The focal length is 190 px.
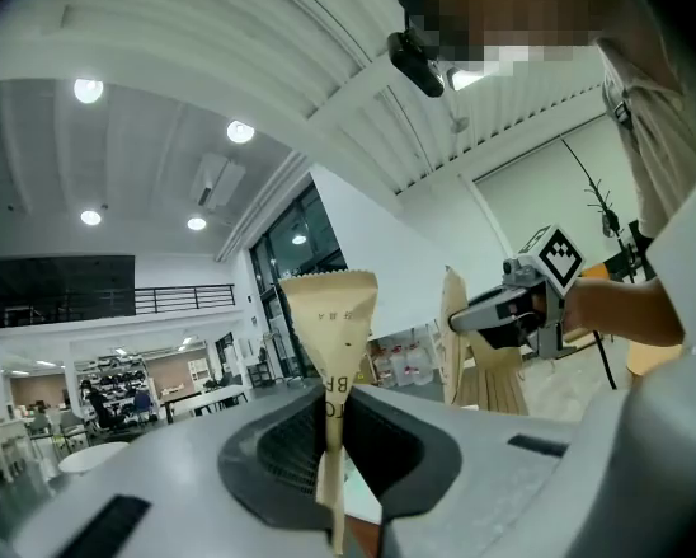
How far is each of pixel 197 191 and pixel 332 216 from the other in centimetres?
359.8

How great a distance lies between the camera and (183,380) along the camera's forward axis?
254.52 inches

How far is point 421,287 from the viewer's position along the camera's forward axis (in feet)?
9.330

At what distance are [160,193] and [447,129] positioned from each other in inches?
257.70

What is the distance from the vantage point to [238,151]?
12.394 feet

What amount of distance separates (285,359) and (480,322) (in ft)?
19.110

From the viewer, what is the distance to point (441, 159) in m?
2.367

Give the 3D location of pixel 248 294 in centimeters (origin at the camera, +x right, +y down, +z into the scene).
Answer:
(-320.5, 47.0, 566.1)

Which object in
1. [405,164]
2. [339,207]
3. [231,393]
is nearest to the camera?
[231,393]

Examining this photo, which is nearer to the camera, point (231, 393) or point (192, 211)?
point (231, 393)

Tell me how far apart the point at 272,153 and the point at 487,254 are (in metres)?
5.039

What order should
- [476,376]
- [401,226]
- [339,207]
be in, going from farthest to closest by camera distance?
[339,207] → [401,226] → [476,376]

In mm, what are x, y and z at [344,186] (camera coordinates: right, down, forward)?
(-40, -1793, 3530)

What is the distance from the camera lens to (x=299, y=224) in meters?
4.867

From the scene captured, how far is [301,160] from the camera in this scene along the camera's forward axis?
402.0 cm

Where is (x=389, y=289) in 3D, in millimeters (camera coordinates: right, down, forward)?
(677, 163, 3117)

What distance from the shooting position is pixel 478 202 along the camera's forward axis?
7.707 feet

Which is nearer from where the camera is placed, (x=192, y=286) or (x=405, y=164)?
(x=405, y=164)

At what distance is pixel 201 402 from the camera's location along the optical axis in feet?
4.053

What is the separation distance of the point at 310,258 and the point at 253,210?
2.256 meters

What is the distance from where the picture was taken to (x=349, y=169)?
5.685 feet

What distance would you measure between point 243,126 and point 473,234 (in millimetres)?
4312
